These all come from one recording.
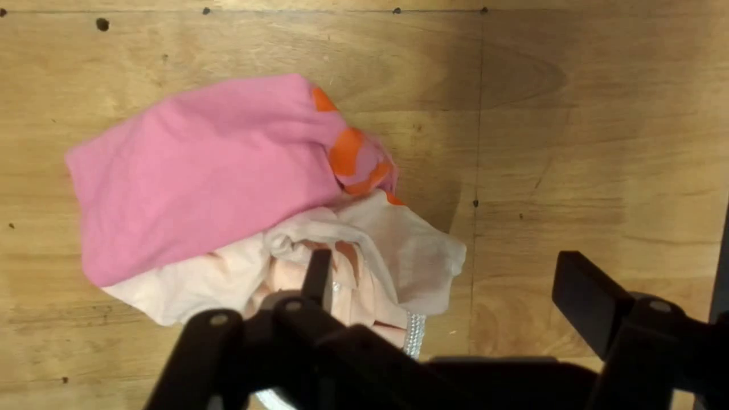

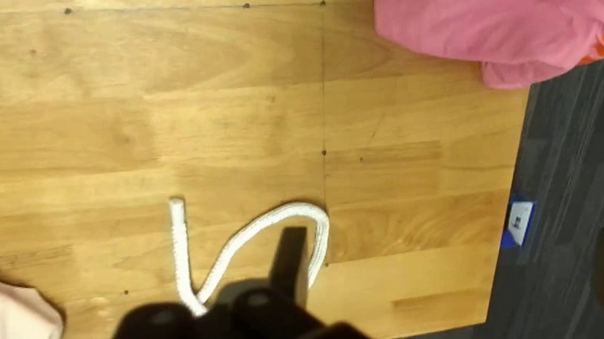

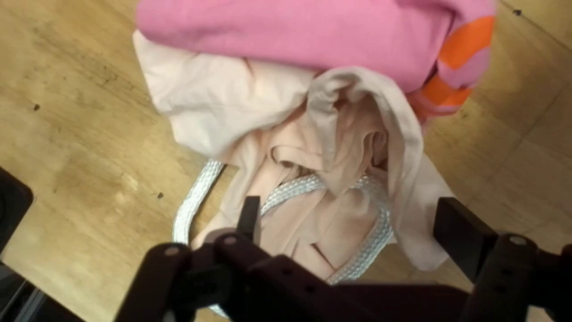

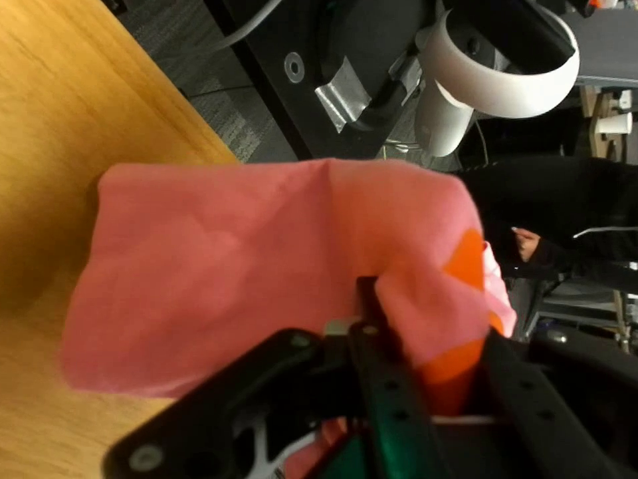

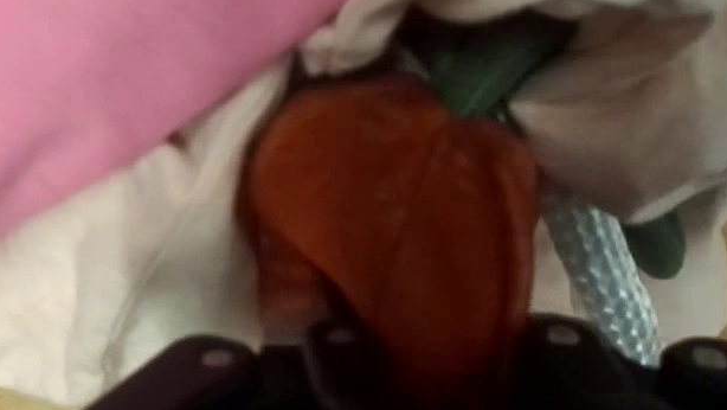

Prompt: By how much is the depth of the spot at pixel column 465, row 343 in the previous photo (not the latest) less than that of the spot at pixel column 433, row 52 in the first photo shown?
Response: 21.1 centimeters.

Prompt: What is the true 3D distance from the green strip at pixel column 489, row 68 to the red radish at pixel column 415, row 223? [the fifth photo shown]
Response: 3.2 centimeters.

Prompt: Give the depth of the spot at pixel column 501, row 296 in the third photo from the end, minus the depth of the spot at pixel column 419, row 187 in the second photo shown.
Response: -51.9 centimeters.

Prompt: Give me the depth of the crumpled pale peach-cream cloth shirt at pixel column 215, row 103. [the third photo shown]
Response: 20.8 centimeters.

